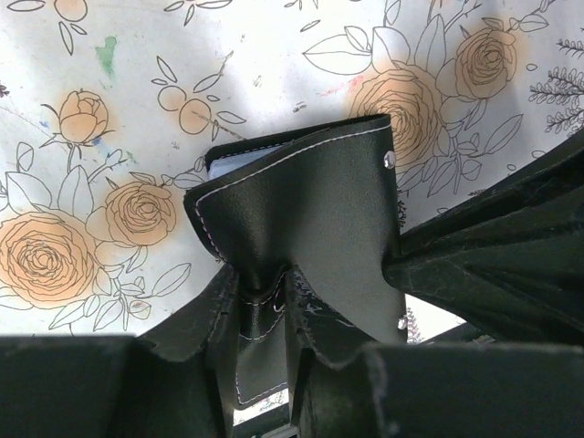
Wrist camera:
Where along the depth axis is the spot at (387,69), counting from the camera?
Roughly 150 mm from the viewpoint.
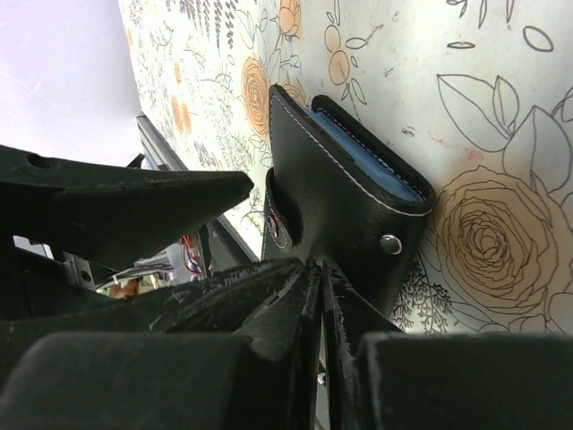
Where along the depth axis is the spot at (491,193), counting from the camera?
Roughly 89 mm from the viewpoint.
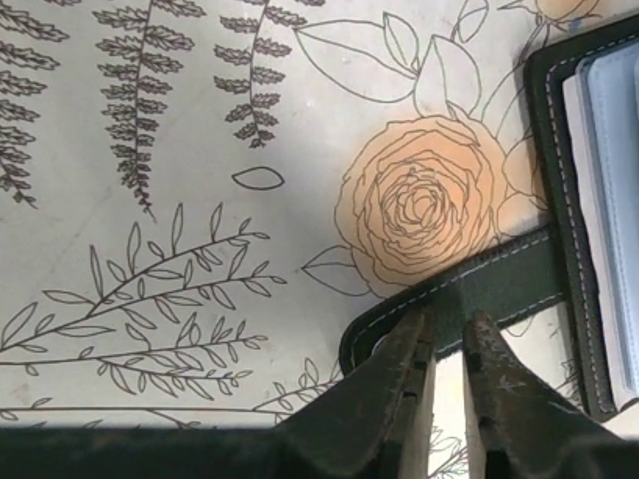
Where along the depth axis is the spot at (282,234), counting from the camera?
Roughly 135 mm from the viewpoint.
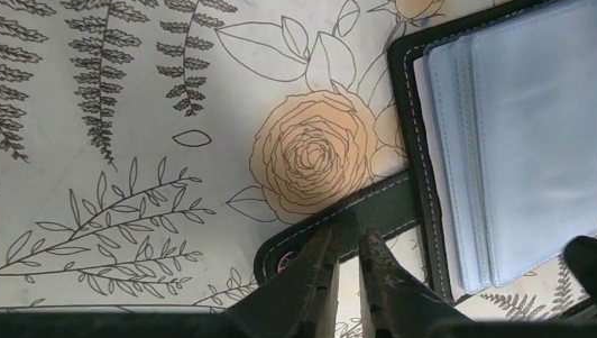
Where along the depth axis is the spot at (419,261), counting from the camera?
Roughly 170 mm from the viewpoint.
